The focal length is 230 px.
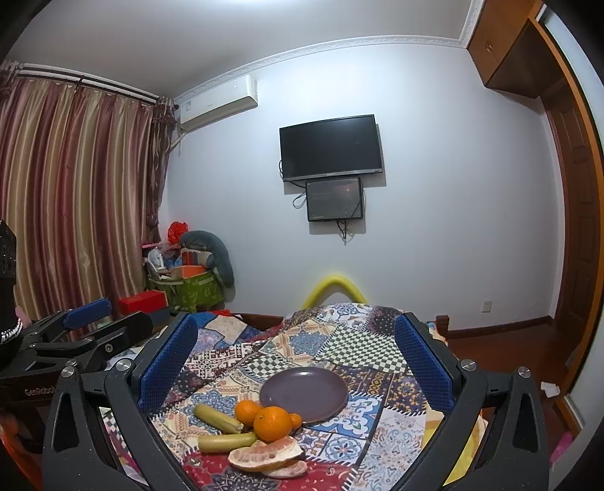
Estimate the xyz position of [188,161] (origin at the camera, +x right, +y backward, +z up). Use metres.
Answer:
(-1.060, -2.032, 0.895)

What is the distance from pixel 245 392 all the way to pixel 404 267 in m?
1.41

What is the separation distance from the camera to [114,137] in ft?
4.73

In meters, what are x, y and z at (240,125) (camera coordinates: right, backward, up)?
(-0.473, -1.796, 1.096)

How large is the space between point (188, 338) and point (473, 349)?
6.287ft

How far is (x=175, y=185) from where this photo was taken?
83.16 inches

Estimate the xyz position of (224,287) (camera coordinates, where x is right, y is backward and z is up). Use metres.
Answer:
(-0.632, -2.032, -0.327)

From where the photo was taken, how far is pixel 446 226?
1387 mm

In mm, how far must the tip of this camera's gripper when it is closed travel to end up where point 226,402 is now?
443

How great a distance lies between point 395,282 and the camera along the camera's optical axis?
156.5cm

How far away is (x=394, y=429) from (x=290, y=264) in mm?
1528

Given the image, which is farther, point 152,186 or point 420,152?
point 152,186

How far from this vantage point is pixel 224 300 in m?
2.07

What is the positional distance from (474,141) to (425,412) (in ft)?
5.83

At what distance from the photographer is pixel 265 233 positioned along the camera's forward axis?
6.038ft

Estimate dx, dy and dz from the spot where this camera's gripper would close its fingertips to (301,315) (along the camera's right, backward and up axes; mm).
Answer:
(28, -841, -236)

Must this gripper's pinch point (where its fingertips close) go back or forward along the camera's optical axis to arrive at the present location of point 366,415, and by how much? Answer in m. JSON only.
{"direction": "forward", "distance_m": 0.230}

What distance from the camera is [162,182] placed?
6.742 feet

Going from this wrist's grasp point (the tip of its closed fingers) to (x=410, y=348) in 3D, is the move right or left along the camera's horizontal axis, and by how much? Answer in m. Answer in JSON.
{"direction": "right", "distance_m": 0.053}

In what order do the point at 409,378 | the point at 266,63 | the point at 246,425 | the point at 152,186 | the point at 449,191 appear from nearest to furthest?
the point at 246,425 < the point at 409,378 < the point at 449,191 < the point at 266,63 < the point at 152,186

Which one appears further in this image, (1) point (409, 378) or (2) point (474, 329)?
(2) point (474, 329)

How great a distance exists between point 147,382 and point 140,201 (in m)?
2.29

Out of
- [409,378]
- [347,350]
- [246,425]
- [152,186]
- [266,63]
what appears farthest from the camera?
[152,186]

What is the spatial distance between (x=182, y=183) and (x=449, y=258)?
242.4cm

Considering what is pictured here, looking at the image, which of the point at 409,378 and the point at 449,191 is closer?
the point at 409,378

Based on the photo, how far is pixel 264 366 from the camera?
57.5 centimetres

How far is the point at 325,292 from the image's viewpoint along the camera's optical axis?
1.73m
